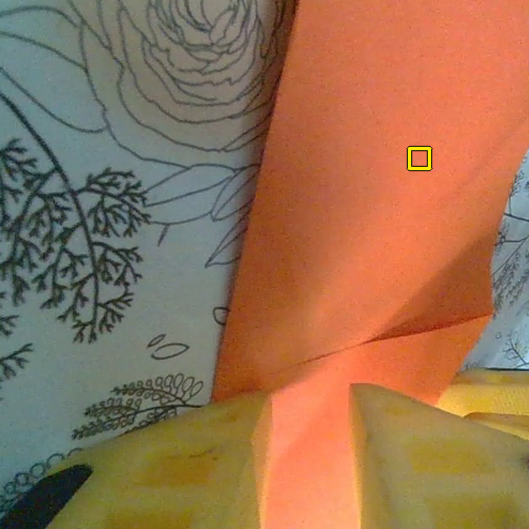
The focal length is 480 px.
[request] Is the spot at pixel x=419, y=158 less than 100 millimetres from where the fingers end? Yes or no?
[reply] yes
